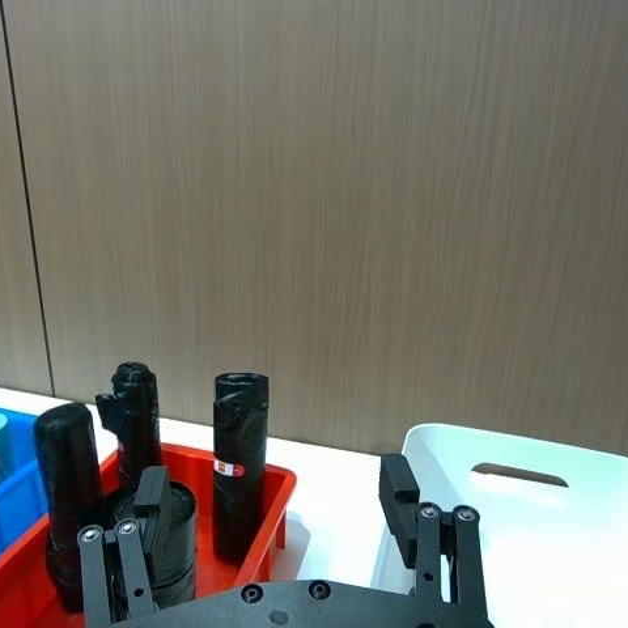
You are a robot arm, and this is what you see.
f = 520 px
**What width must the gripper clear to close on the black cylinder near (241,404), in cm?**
Around 4.1 centimetres.

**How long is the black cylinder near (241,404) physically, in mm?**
Around 162 millimetres.

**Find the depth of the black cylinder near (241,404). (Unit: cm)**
Around 41.4 centimetres.

